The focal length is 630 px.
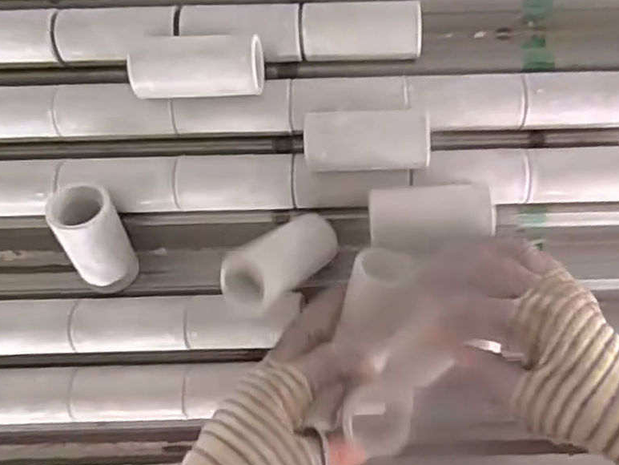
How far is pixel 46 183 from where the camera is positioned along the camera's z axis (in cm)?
46.8

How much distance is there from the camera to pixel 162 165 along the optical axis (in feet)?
1.502

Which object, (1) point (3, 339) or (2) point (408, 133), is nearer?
(2) point (408, 133)

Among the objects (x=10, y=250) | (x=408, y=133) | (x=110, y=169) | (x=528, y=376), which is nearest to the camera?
(x=528, y=376)

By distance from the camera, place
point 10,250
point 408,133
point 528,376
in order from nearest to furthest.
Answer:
point 528,376 < point 408,133 < point 10,250

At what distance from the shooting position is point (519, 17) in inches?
17.89

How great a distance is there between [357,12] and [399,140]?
0.321 feet

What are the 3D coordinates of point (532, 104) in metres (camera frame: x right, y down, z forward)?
(0.158, -0.090, 0.428)

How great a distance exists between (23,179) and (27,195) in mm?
11

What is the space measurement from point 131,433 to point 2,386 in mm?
100

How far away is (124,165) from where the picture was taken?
0.462 m

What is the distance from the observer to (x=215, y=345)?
47.2cm

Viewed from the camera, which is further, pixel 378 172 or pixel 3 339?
pixel 3 339

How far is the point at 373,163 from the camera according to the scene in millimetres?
423

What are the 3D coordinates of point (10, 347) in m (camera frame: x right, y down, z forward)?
(-0.210, 0.081, 0.486)

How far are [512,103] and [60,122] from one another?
321mm

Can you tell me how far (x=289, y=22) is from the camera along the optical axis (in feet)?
1.456

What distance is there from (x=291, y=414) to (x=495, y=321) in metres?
0.133

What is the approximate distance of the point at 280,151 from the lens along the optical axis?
472 mm

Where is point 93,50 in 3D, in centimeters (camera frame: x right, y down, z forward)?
(-14.6, -12.7, 45.4)

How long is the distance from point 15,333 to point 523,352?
1.180 feet

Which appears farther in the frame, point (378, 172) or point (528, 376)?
point (378, 172)

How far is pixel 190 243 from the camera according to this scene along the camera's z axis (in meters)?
0.516
